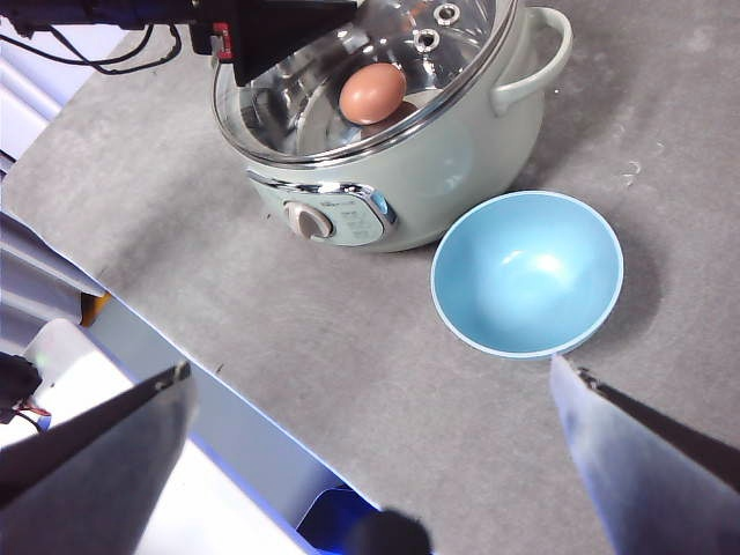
My fingers vs the steamer near x=441, y=175: how far apart, left to right?
A: left 42 mm
B: right 42 mm
B: right 42 mm
In the wrist view, how should the gripper be shifted to sit in line with the lid near x=289, y=103?
A: right 78 mm and down 48 mm
B: left 78 mm and up 48 mm
C: left 78 mm and down 48 mm
D: right 78 mm and up 48 mm
B: left 78 mm and up 48 mm
How far is it from the fingertips to the egg near x=372, y=94?
A: 499 mm
B: 332 mm
B: 332 mm
Forward gap along the gripper's pointing direction between gripper tips and the steamer near x=441, y=175?
A: 117 mm
B: 234 mm
C: 29 mm
D: 58 mm
B: 234 mm
